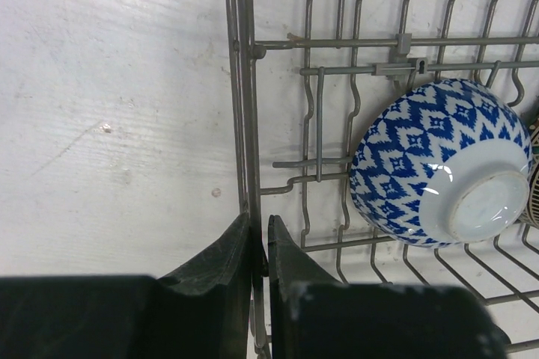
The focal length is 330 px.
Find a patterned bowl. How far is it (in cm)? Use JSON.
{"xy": [441, 162], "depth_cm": 17.2}
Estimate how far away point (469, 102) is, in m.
0.176
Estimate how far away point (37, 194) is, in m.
0.200
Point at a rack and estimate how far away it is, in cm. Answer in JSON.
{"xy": [249, 50], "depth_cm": 18.1}
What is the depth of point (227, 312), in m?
0.063
